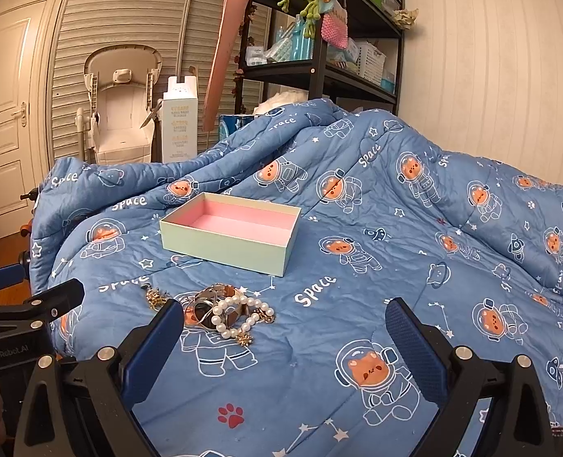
The spot at x=207, y=255 appears at a camera distance of 35.5 cm.
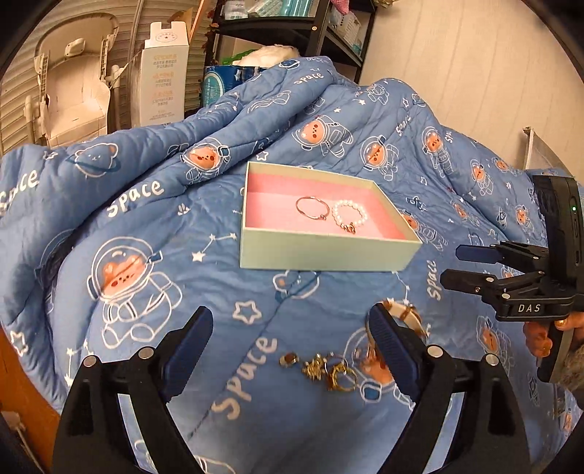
The quilt located at x=153, y=233 appears at a camera distance of 19.5 cm.
